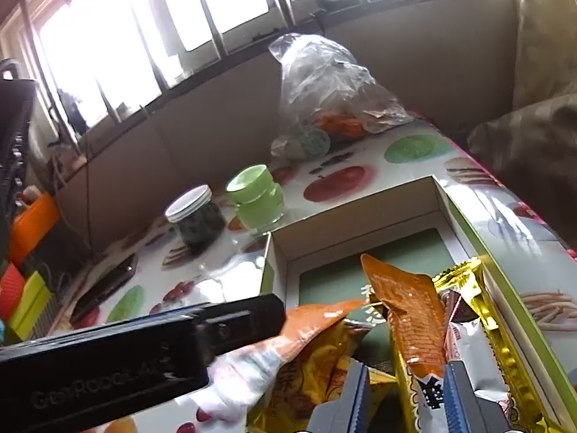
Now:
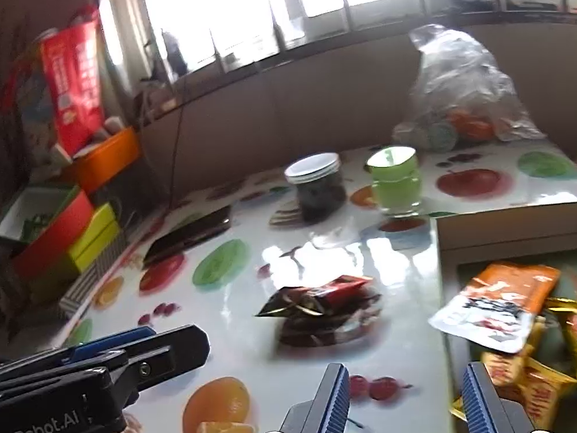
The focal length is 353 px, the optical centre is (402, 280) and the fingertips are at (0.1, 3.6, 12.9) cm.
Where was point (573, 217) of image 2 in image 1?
[421, 197]
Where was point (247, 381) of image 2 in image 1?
[137, 416]
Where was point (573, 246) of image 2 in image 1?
[424, 227]
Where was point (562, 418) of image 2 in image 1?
[385, 424]
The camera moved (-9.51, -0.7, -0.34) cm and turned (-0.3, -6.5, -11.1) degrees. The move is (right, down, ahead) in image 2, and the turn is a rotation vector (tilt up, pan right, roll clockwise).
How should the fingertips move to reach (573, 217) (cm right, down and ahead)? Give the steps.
In image 1: (421, 197)
Lens distortion: too large to triangulate
Depth by eye ~ 29.0 cm
Right of the camera ~ 15.5 cm
Down from the camera ~ -5.7 cm
From the fingertips = (right, down, depth) - fingertips = (15.5, -5.7, 29.0) - (0.1, 3.6, 12.9) = (15.4, -9.3, 16.1) cm
Would the fingertips close on that exact spot? no
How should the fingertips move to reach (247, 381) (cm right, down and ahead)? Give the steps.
In image 1: (137, 416)
Lens distortion: too large to triangulate
Depth by eye ~ 24.6 cm
Right of the camera ~ -11.9 cm
Down from the camera ~ 7.7 cm
From the fingertips = (right, down, depth) - fingertips = (-11.9, 7.7, 24.6) - (0.1, 3.6, 12.9) = (-12.0, 4.1, 11.7) cm
Would the fingertips close on that exact spot? no
